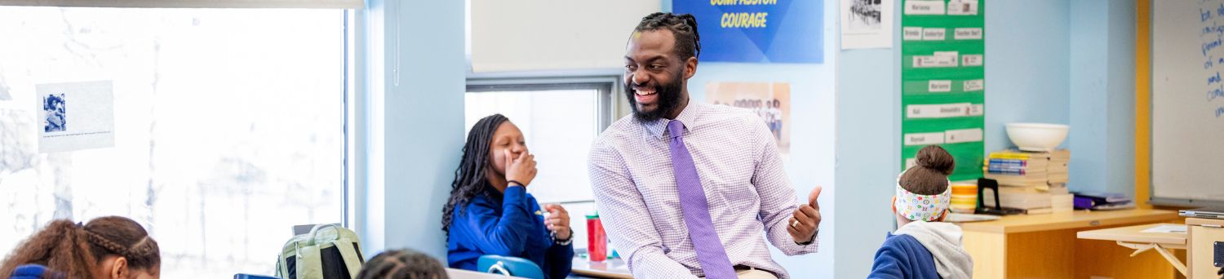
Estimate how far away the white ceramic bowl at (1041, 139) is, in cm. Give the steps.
Endpoints: (1005, 131), (1068, 133)
Real span ~ 30.9 cm
Span in the image = sqrt((1068 - 1005)**2 + (133 - 131)**2) = 63 px
Focal length ~ 1200 px
Depth = focal length * real span / span in the image = 1200 * 30.9 / 63 = 588.6 cm
